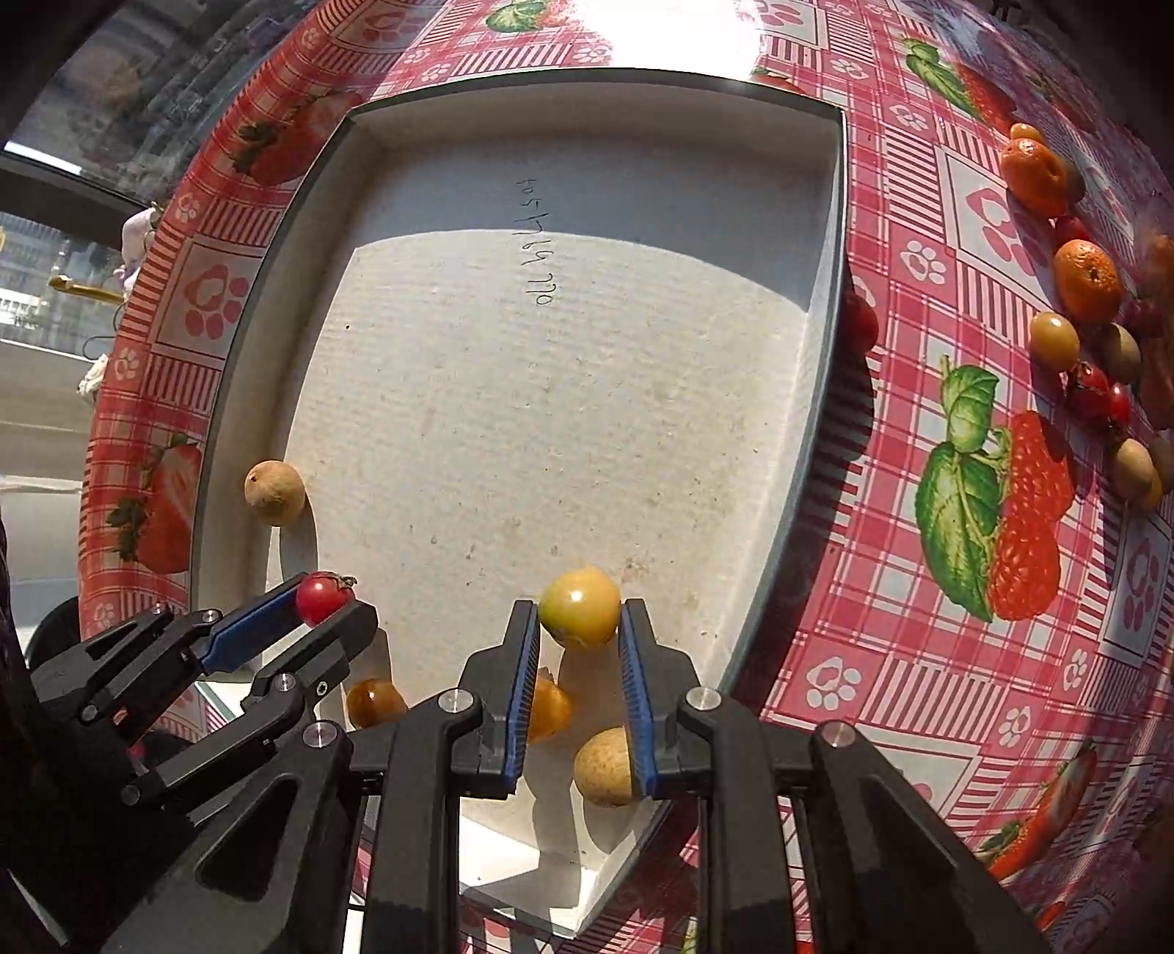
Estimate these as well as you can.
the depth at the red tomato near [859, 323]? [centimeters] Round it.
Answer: 10 centimeters.
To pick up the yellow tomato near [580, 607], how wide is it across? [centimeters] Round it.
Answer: 2 centimeters.
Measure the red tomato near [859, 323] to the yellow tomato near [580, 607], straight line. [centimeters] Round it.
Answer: 11 centimeters.
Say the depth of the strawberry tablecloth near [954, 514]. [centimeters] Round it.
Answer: 10 centimeters.
